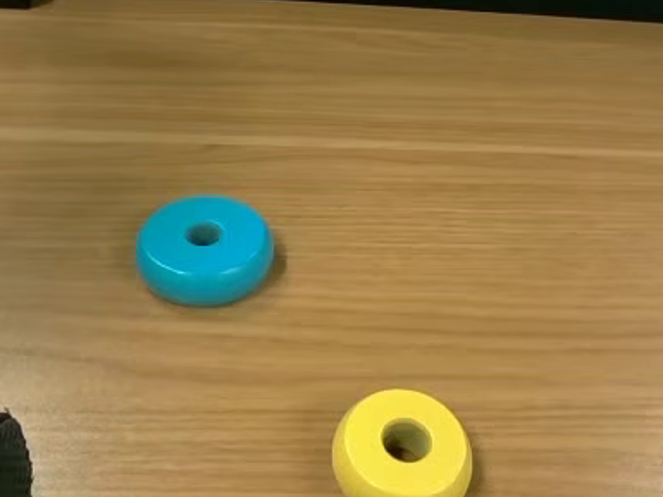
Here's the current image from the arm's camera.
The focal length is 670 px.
1. depth from camera for pixel x=207, y=265
[metres]
Around 0.297 m
2. Can you tell how far pixel x=491, y=382 is from the camera? [metres]
Around 0.284 m
3. Is pixel x=135, y=399 located more distant from the camera compared to pixel x=498, y=43?
No
4. how far away is pixel x=491, y=382 from pixel x=135, y=399
[metres]
Around 0.145 m
5. I wonder if pixel x=43, y=18 is further away from the camera than pixel x=660, y=315.
Yes
6. If I'm looking through this camera, how far away is pixel x=386, y=52? [metres]
Around 0.517 m
7. Distance from pixel x=207, y=265 to pixel x=498, y=43? [metres]
Around 0.360 m
